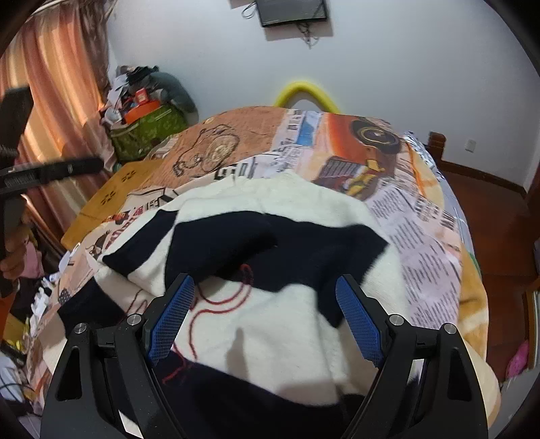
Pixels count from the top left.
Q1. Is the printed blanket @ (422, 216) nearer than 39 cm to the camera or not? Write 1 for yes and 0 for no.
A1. 1

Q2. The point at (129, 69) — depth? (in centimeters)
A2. approx. 116.8 cm

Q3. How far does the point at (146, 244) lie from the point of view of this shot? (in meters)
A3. approx. 0.290 m

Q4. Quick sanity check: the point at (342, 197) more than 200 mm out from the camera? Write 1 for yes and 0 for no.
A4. 1

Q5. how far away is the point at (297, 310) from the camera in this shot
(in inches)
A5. approx. 6.0 in

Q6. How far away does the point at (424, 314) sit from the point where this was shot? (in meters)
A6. approx. 0.133 m

